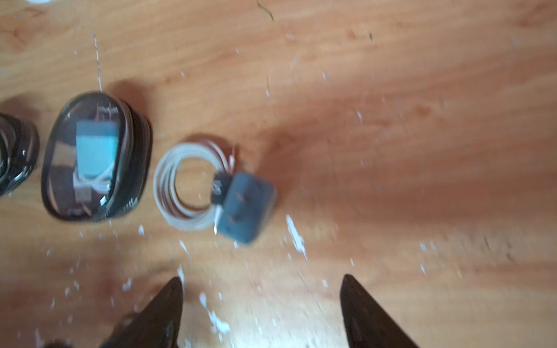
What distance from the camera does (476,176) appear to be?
170mm

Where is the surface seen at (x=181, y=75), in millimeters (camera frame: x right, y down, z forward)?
(-97, -92, 209)

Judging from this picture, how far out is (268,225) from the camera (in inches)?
7.23

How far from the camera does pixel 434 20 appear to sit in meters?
0.185

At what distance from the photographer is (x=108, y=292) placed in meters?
0.193

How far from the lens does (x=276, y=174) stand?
18.8cm

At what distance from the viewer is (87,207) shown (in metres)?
0.173

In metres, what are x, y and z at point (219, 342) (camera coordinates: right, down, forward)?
(-0.047, 0.124, 0.178)

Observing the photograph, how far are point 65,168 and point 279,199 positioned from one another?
188 millimetres

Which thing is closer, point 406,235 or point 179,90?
point 406,235

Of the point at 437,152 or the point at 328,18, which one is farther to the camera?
the point at 328,18

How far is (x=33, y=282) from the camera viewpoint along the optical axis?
0.203 metres

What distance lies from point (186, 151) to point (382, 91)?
6.82 inches

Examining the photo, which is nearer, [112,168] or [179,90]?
[112,168]

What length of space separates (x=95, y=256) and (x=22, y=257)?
0.288 feet

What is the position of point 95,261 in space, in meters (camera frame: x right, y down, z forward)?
(-0.173, 0.076, 0.198)

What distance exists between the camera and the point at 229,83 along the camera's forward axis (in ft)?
0.662

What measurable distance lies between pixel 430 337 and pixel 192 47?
29.6 cm

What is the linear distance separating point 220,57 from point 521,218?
0.262 meters

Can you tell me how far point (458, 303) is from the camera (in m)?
0.164

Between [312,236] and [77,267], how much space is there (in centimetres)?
22.2
